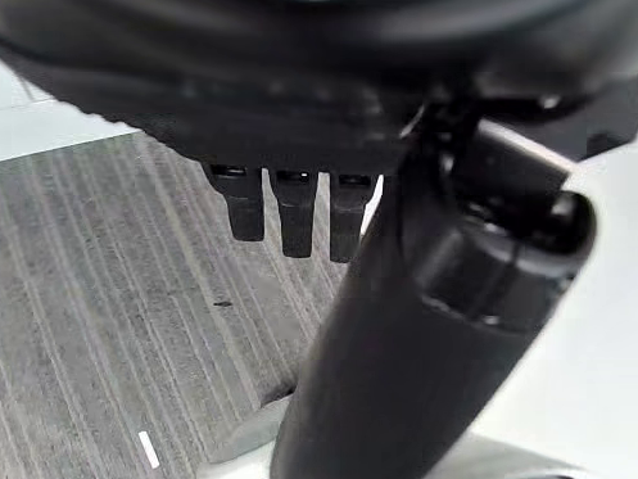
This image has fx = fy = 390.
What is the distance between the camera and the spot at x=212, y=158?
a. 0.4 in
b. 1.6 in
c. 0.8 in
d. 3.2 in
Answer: d
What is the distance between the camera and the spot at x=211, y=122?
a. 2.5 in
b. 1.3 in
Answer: a
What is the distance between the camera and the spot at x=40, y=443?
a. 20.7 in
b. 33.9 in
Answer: a
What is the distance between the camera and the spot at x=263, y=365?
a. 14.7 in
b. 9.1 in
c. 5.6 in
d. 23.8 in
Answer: d
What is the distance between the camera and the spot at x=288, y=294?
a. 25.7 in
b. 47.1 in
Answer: a
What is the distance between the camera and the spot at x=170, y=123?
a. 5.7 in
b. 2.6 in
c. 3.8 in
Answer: b
